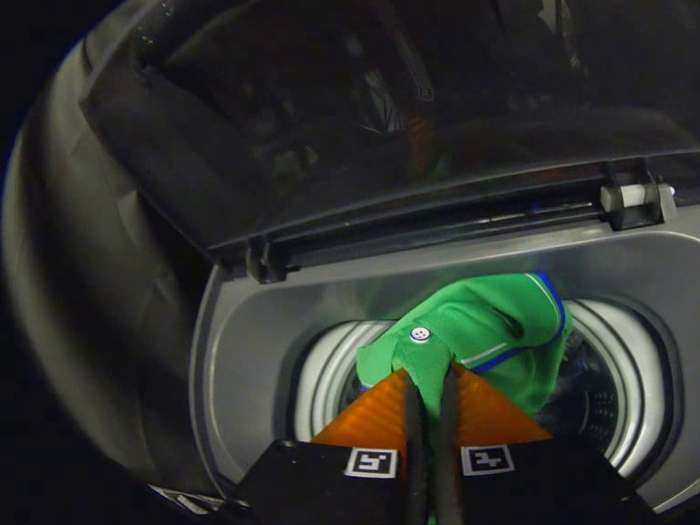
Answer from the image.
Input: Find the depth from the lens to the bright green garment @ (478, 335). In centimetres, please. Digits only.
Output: 13.4
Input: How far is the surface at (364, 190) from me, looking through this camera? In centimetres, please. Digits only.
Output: 15.9
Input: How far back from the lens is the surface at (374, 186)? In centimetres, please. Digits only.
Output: 15.6
